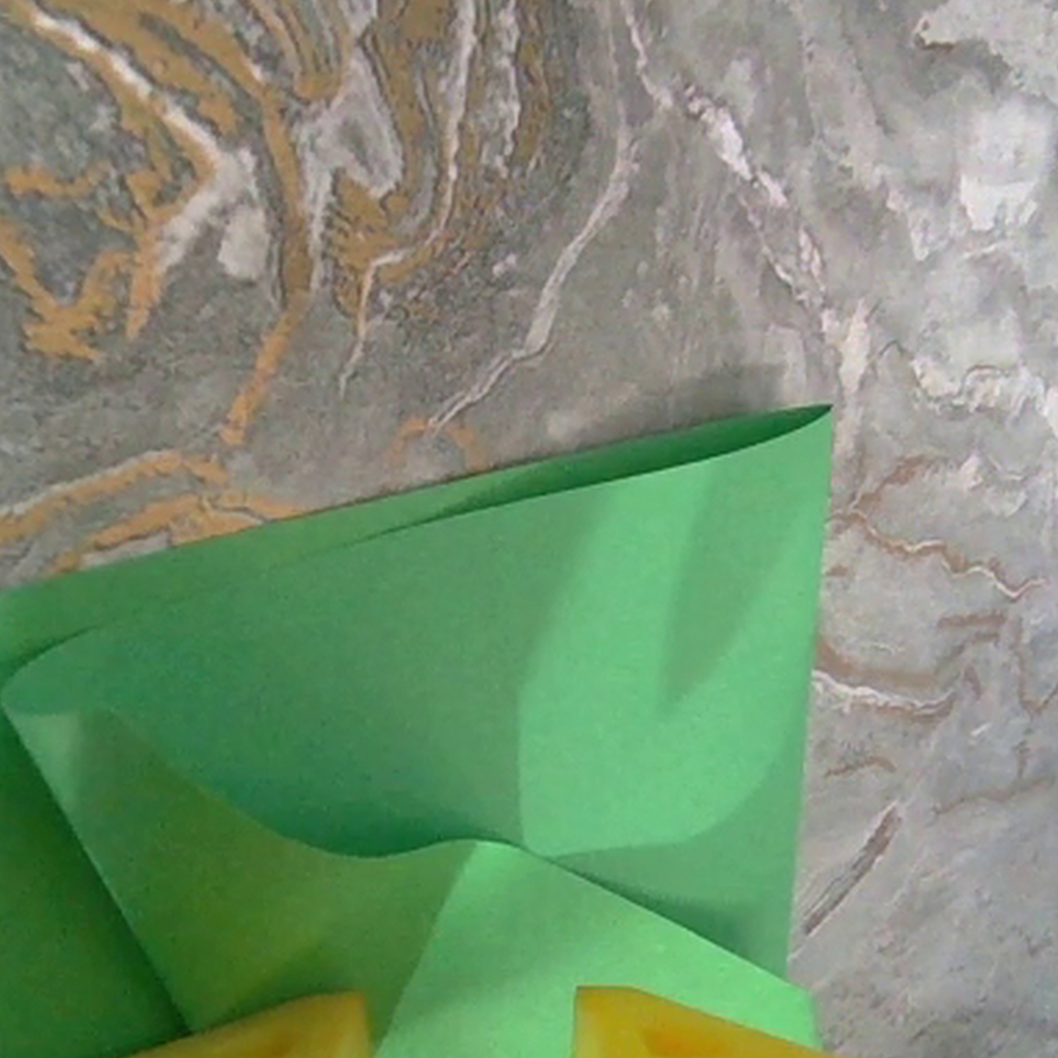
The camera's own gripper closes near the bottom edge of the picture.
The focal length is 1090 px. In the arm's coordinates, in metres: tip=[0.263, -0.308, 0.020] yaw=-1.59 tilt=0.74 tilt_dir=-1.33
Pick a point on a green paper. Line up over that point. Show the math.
Green paper: at (378, 779)
Where the gripper would land: (439, 1034)
Offset right in the image ≈ -0.005 m
Offset up in the image ≈ 0.025 m
Image right, in the arm's axes = (cos(yaw), sin(yaw)) = (cos(-1.59), sin(-1.59)) = (-0.019, -1.000)
Image up, in the arm's axes = (-sin(yaw), cos(yaw)) = (1.000, -0.019)
Move = offset right × image right + offset up × image up = -0.005 × (-0.019, -1.000) + 0.025 × (1.000, -0.019) = (0.025, 0.005) m
New position = tip + move = (0.263, -0.308) + (0.025, 0.005) = (0.288, -0.303) m
Length of the move = √(0.025² + 0.005²) = 0.025 m
Lined up before the move (within 0.02 m)? 0.025 ≥ 0.02, so no
